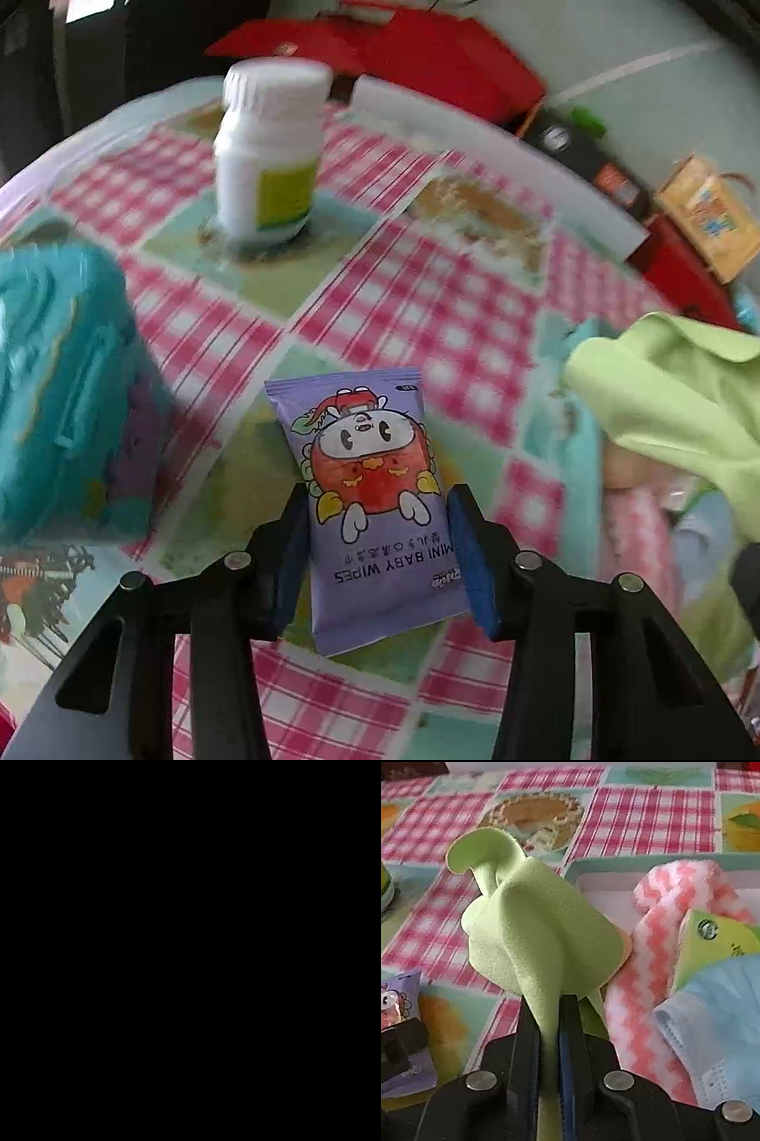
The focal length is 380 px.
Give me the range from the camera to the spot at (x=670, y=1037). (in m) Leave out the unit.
0.170
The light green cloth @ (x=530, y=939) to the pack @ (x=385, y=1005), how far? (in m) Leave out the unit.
0.153
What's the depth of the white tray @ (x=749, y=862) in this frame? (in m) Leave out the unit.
0.242
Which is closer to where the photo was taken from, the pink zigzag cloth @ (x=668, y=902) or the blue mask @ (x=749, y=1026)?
blue mask
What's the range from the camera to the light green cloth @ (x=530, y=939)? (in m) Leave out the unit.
0.117
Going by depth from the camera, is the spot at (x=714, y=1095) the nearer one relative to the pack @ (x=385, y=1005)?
Yes.
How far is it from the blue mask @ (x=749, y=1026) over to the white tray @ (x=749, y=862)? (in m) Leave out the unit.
0.140
